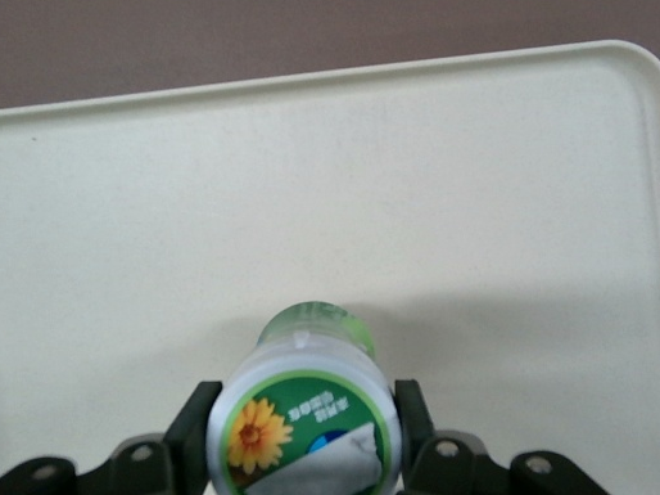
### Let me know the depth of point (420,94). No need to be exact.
26cm

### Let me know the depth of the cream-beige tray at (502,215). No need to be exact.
26cm

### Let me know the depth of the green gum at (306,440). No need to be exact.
13cm

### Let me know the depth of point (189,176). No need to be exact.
26cm

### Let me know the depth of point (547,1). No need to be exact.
26cm

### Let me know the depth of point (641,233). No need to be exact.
26cm

